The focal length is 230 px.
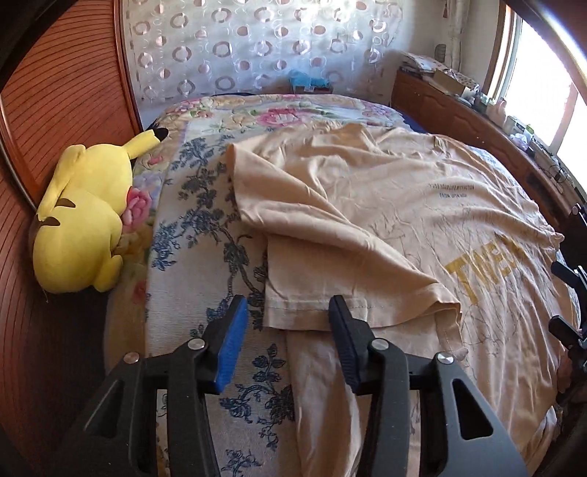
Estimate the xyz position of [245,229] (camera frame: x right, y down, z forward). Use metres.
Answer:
(-0.033, -0.014, 0.171)

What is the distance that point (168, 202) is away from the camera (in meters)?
0.185

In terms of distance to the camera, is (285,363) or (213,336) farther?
(285,363)

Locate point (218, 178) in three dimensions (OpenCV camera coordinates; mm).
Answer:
(-67, -66, 205)

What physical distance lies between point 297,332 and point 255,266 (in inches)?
2.13

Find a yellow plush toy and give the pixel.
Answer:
(84,217)

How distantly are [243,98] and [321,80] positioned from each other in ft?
3.068

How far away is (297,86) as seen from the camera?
149.2cm

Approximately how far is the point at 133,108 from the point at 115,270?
866 mm

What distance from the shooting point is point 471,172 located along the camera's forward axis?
0.257 m

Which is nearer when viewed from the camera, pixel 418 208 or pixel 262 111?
pixel 418 208

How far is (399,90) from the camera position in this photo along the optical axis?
5.223ft

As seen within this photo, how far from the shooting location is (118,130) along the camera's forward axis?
640 millimetres

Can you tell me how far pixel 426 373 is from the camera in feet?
0.204

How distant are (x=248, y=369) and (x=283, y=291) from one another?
2.04 inches

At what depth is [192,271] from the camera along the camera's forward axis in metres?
0.148

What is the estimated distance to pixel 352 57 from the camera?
4.536ft

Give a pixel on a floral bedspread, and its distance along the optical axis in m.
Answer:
(206,235), 0.166 m
